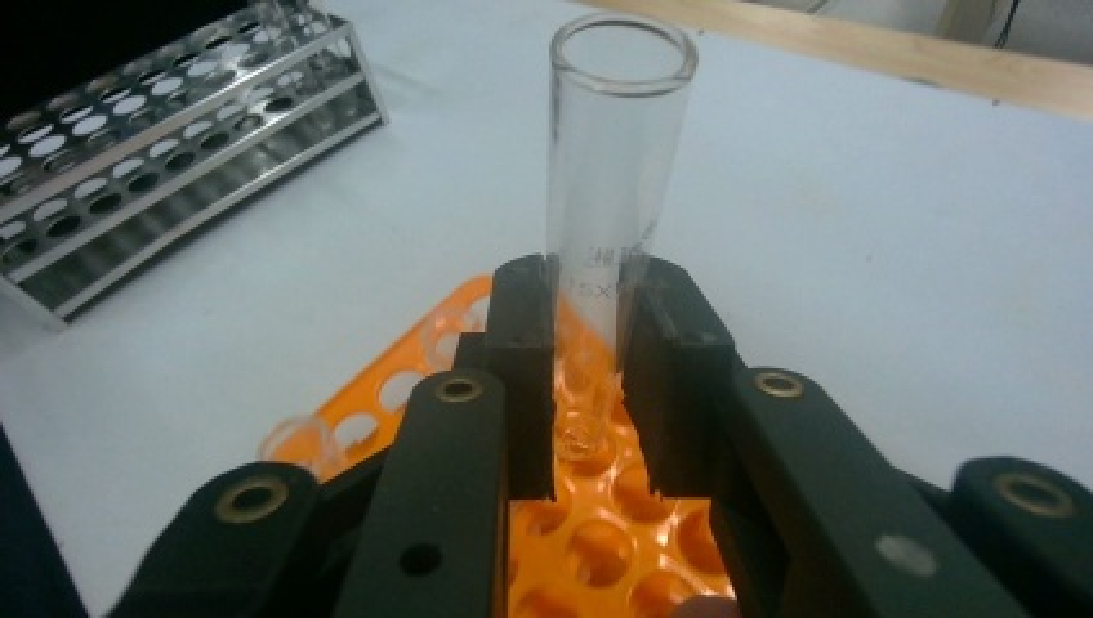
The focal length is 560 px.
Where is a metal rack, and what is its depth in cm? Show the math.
Position in the image: (251, 122)
Endpoints: (119, 67), (213, 217)
Size in the image = √((213 - 119)² + (217 - 67)²) = 177 px
Real size ≈ 11.5 cm
Depth = focal length × real size / size in the image = 560 × 11.5 / 177 = 36.4 cm
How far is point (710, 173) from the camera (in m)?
0.326
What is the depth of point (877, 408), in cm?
22.3
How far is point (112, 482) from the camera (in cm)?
24.9
